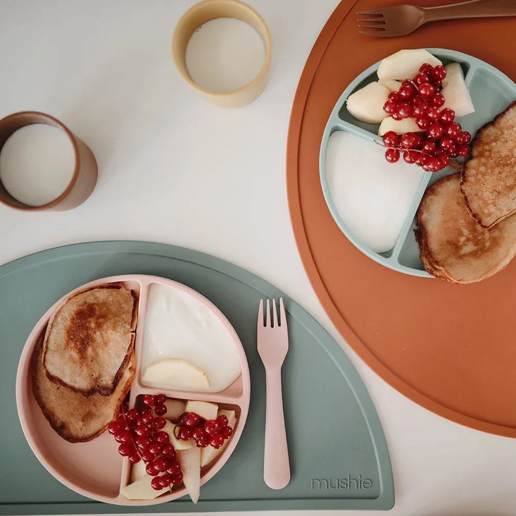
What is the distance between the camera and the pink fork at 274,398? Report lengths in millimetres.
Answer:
550
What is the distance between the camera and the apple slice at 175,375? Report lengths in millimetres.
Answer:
540
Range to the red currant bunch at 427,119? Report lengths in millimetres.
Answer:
491
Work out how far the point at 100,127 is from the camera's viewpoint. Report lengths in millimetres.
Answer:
563
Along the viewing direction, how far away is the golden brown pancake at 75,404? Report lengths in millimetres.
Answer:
542
